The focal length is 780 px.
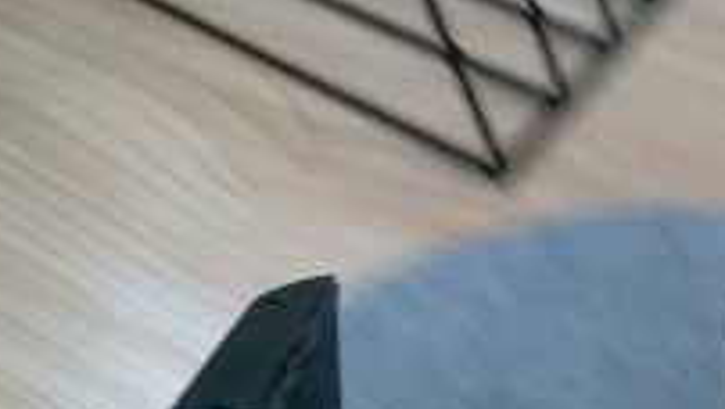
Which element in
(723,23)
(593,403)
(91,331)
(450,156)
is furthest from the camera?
(723,23)

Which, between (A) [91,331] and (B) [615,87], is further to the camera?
(B) [615,87]

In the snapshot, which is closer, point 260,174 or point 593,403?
point 593,403

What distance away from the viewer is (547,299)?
0.178 metres

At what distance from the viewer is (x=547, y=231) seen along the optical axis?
19.0 cm

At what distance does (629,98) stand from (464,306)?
0.297 ft

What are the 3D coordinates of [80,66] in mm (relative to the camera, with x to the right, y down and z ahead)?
(-85, -42, 260)

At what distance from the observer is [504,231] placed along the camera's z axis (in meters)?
0.192

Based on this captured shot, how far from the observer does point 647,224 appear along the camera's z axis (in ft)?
0.615

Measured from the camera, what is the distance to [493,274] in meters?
0.185

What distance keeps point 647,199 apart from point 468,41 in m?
0.081

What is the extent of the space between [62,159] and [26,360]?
0.065 metres

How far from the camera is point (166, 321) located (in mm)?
194

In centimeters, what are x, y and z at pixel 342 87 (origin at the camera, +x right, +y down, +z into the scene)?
(-0.5, -3.4, 24.2)

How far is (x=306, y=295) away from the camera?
0.097 m

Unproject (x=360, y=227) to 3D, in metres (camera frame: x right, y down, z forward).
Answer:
(0.000, 0.006, 0.206)

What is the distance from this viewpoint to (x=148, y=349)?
190mm

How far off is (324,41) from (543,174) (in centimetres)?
8.7

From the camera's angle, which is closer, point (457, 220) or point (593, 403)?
point (593, 403)

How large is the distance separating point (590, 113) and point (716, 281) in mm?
69

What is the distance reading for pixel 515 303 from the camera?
0.179m

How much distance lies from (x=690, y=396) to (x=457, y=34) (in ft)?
0.457

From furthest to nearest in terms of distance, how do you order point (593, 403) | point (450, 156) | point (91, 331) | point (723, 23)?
point (723, 23) > point (450, 156) > point (91, 331) > point (593, 403)
